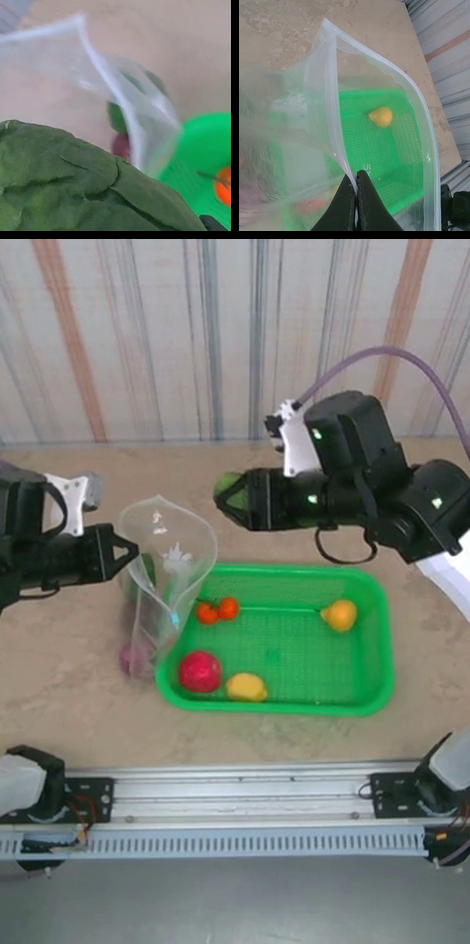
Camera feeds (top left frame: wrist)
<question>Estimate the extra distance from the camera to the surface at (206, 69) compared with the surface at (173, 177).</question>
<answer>4.0 inches.</answer>
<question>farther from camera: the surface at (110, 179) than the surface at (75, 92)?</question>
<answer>Nope.</answer>
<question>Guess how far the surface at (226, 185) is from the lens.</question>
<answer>16.5 inches.</answer>
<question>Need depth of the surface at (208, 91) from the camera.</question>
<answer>20.4 inches.</answer>
